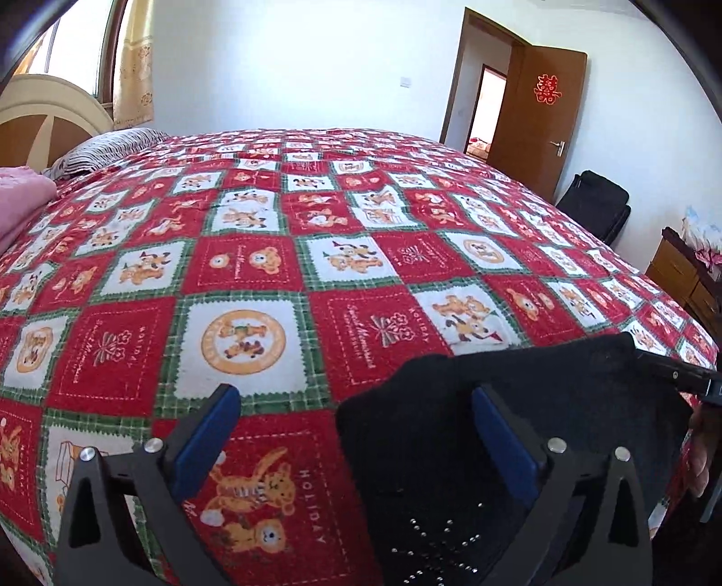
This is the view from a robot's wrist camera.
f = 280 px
estimated 3D distance, the point at <555, 273> to the point at <223, 459> ... 400 millimeters.
depth margin the point at <368, 279> over the point at <333, 382> ... 80 millimeters.
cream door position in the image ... Not visible.
brown door visible ... Y.
pixel of the red patterned bedspread ... <271, 271>
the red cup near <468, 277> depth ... Not in this picture.
